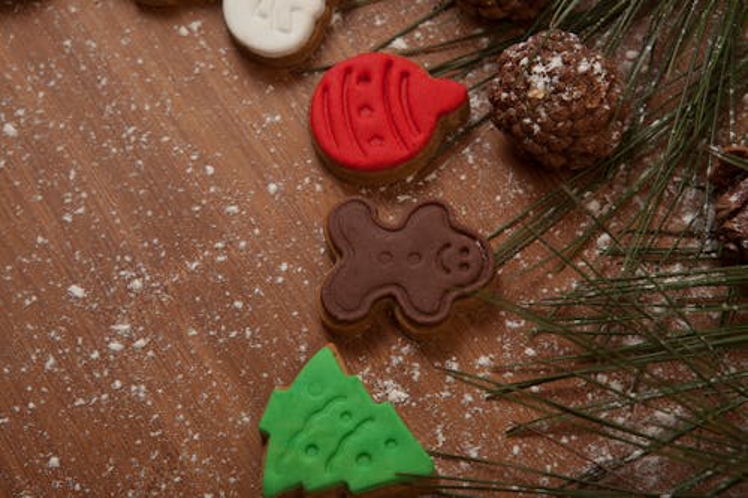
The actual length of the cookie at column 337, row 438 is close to 6.5 cm.
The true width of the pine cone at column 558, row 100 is 4.6 cm.
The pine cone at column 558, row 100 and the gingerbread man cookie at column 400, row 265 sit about 8.5 cm from each other.
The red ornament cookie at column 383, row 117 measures 5.0 cm across.
